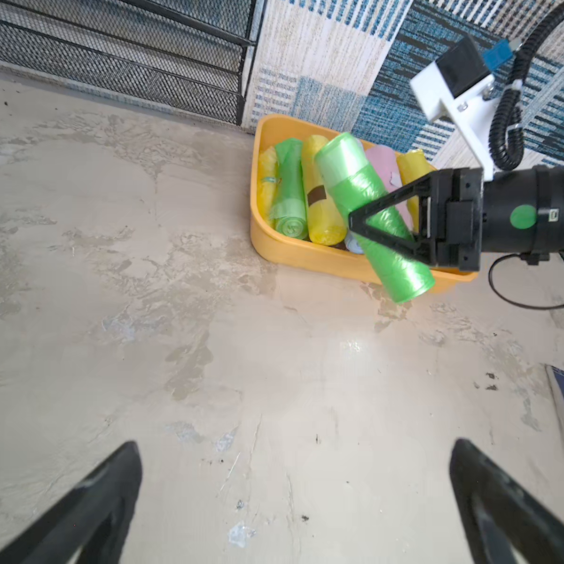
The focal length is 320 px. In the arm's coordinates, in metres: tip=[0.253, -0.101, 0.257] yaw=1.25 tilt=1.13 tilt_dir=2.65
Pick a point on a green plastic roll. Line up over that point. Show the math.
Green plastic roll: pixel (289, 204)
Going straight down, the gripper lands at: (207, 496)
Gap right in the picture ≈ 0.044 m
Gap up in the picture ≈ 0.275 m
Picture right, in the arm's axes = (cos(yaw), sin(yaw)) = (cos(1.25), sin(1.25)) = (0.315, 0.949)
Picture up, in the arm's axes = (-sin(yaw), cos(yaw)) = (-0.949, 0.315)
Move = gap right · picture right + gap up · picture up = 0.044 · (0.315, 0.949) + 0.275 · (-0.949, 0.315) = (-0.247, 0.128) m
New position = tip + move = (0.253, -0.101) + (-0.247, 0.128) = (0.006, 0.027) m
Distance to move = √((-0.247)² + 0.128²) = 0.278 m
Lined up before moving (within 0.02 m)? 0.278 ≥ 0.02, so no
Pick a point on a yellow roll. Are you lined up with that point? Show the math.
Yellow roll: pixel (323, 216)
Going straight down, the gripper lands at: (207, 496)
Gap right in the picture ≈ 0.076 m
Gap up in the picture ≈ 0.242 m
Picture right, in the arm's axes = (cos(yaw), sin(yaw)) = (cos(1.25), sin(1.25)) = (0.315, 0.949)
Picture up, in the arm's axes = (-sin(yaw), cos(yaw)) = (-0.949, 0.315)
Move = gap right · picture right + gap up · picture up = 0.076 · (0.315, 0.949) + 0.242 · (-0.949, 0.315) = (-0.206, 0.148) m
New position = tip + move = (0.253, -0.101) + (-0.206, 0.148) = (0.047, 0.047) m
Distance to move = √((-0.206)² + 0.148²) = 0.254 m
Lined up (within 0.02 m)? 0.254 ≥ 0.02, so no
